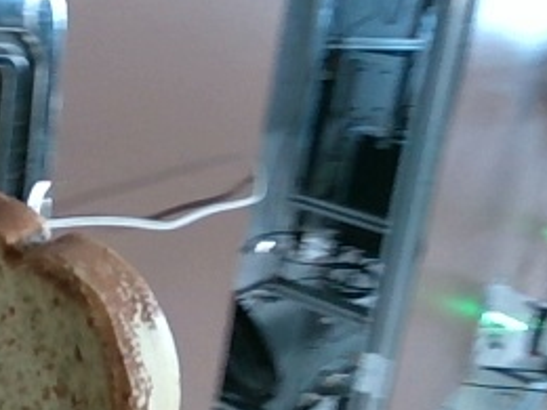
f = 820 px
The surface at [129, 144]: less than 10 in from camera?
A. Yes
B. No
B.
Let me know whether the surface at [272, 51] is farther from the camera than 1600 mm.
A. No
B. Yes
A.
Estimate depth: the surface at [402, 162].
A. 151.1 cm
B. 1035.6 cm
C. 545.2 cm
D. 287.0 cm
A.
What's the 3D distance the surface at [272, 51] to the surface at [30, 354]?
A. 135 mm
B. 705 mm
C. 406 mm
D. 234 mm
B.
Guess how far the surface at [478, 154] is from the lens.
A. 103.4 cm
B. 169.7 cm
B.
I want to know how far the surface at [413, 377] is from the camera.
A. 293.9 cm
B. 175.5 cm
B.
